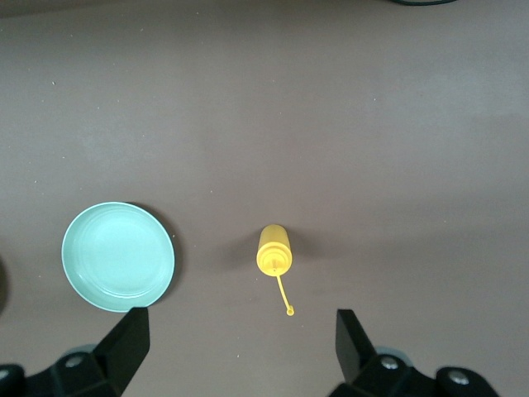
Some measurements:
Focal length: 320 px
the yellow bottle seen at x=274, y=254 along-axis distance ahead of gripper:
25 centimetres
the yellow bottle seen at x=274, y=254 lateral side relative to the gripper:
right
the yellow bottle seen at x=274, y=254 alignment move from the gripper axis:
2 centimetres right, 4 centimetres down
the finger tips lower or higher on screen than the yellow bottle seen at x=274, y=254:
lower
